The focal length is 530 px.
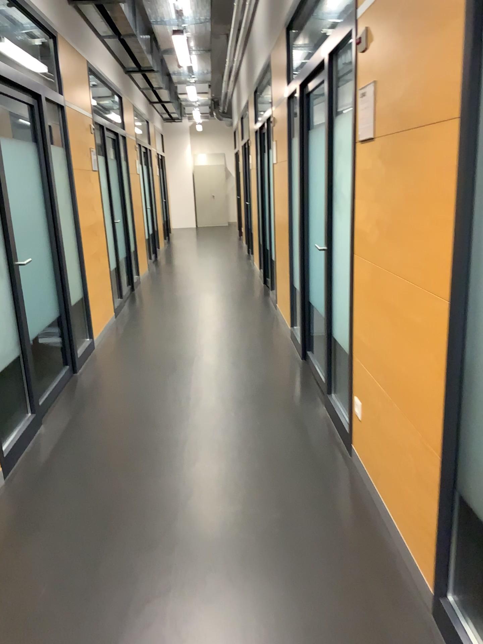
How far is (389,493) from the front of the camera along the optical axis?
6.88ft

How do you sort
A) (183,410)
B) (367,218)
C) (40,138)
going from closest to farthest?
(367,218)
(183,410)
(40,138)

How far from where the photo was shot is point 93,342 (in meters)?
4.86

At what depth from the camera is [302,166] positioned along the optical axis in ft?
12.7

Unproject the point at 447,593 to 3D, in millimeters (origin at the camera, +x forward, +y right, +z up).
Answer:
(1773, 688, -926)

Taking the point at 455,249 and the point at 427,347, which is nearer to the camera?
the point at 455,249

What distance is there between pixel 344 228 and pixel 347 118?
21.3 inches

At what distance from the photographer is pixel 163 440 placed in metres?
3.09

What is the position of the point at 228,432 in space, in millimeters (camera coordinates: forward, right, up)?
(3152, -68, -695)

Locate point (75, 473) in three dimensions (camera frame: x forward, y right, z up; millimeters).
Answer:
(2770, -856, -820)

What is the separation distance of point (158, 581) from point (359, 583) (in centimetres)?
74

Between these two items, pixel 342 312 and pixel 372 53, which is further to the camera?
pixel 342 312

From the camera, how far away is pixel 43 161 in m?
3.88

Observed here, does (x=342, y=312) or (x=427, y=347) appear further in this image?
(x=342, y=312)

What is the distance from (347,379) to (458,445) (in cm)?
126

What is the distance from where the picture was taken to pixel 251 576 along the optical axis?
2002 millimetres

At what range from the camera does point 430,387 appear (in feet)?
5.61

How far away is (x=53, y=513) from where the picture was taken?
2.43 m

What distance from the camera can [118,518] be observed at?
7.77 feet

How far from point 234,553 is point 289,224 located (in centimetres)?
296

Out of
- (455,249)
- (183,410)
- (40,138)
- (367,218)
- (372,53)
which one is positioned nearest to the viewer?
(455,249)

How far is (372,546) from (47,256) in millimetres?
2893

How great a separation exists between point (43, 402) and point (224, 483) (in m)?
1.55
